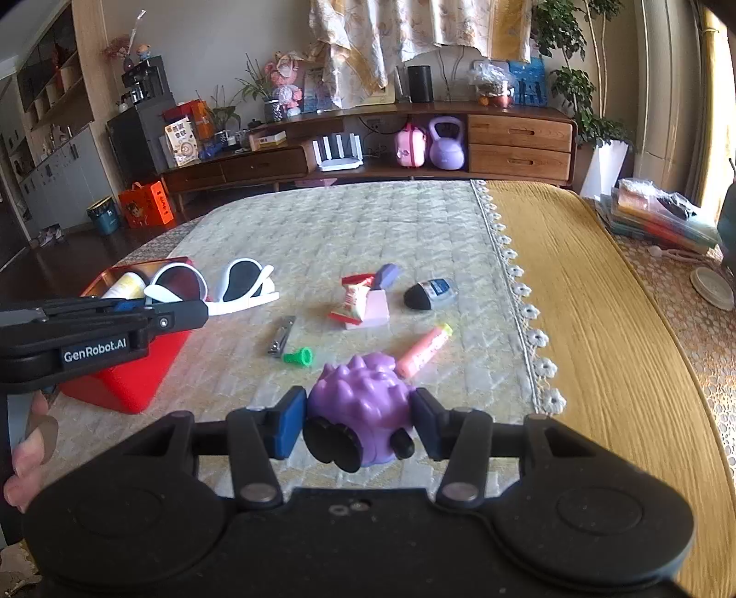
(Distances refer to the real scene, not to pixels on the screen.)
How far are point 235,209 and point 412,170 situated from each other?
1.23 m

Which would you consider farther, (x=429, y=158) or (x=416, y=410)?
(x=429, y=158)

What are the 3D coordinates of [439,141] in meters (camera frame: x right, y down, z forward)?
(0.372, -0.825, 1.461)

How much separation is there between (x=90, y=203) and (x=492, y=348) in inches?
139.97

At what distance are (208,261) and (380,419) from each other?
0.45 m

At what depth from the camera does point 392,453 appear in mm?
124

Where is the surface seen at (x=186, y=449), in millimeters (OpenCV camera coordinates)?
(-41, 32, 69)

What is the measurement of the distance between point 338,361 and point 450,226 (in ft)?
0.87

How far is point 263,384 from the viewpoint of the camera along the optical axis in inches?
11.25

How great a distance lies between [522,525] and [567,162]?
1.71 meters

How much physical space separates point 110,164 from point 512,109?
9.576 feet

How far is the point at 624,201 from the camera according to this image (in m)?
0.39

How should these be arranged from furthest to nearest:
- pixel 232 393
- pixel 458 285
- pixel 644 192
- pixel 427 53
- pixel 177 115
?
pixel 177 115, pixel 427 53, pixel 644 192, pixel 458 285, pixel 232 393

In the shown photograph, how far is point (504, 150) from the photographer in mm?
1350

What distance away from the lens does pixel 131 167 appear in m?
1.98

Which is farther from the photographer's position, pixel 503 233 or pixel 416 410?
pixel 503 233

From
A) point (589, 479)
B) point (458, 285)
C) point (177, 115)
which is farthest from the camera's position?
point (177, 115)

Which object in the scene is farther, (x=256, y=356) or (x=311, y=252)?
(x=311, y=252)

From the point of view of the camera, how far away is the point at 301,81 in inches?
65.29

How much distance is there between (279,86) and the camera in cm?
162.3

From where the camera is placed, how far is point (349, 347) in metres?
0.31

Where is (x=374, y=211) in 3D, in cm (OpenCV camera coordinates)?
(2.0, -15.8, 51.4)

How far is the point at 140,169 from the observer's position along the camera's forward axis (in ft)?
6.47
